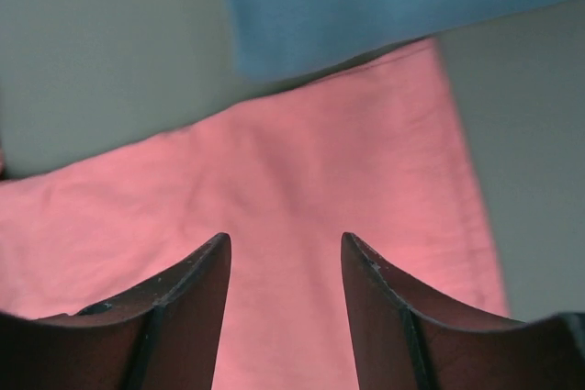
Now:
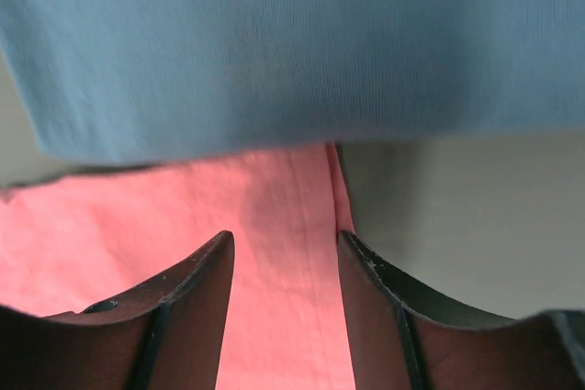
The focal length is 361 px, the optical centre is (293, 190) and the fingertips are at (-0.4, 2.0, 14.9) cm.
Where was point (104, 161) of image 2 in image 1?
[280, 77]
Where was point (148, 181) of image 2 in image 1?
[298, 97]
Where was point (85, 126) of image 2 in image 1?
[274, 42]
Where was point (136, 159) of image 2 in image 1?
[305, 71]
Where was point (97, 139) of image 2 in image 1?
[281, 55]
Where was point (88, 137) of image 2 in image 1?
[274, 54]
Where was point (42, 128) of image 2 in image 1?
[242, 48]
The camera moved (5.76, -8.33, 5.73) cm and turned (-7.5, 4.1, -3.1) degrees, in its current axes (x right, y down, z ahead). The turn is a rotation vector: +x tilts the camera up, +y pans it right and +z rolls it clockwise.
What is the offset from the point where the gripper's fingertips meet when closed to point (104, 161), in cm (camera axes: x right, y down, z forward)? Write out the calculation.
Same point in image 1: (280, 77)
Lens distortion: small
Corrected for the turn = (280, 77) rotated by (7.5, -4.1, 3.1) degrees = (260, 21)
Parallax in x = 260 - 104 = 156 px
Pixels from centre = 260 - 293 = -33 px
Depth = (focal length * move right - pixels from centre * move ahead) / parallax = (361 * 5.76 - (-33) * 5.73) / 156 = (2079.36 - (-189.09)) / 156 = 2268.45 / 156 = 14.5 cm
Right of the camera = (x - centre x) * depth / focal length = (104 - 293) * 14.5 / 361 = -7.6 cm
Down from the camera = (y - centre y) * depth / focal length = (161 - 190) * 14.5 / 361 = -1.2 cm
Offset = (right, down, depth) - fingertips = (-7.6, -1.2, 14.5) - (-0.4, 2.0, 14.9) = (-7.2, -3.2, -0.4) cm
Between the fingers? no
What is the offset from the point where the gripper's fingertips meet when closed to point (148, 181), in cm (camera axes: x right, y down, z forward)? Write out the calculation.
Same point in image 1: (298, 97)
Lens distortion: small
Corrected for the turn = (298, 97) rotated by (7.5, -4.1, 3.1) degrees = (278, 44)
Parallax in y = 44 - 181 = -137 px
Pixels from centre = 44 - 190 = -146 px
Depth = (focal length * move down - pixels from centre * move ahead) / parallax = (361 * (-8.33) - (-146) * 5.73) / (-137) = (-3007.13 - (-836.58)) / (-137) = -2170.55 / (-137) = 15.8 cm
Right of the camera = (x - centre x) * depth / focal length = (148 - 293) * 15.8 / 361 = -6.3 cm
Down from the camera = (y - centre y) * depth / focal length = (181 - 190) * 15.8 / 361 = -0.4 cm
Offset = (right, down, depth) - fingertips = (-6.3, -0.4, 15.8) - (-0.4, 2.0, 14.9) = (-5.9, -2.4, 0.9) cm
Between the fingers? no
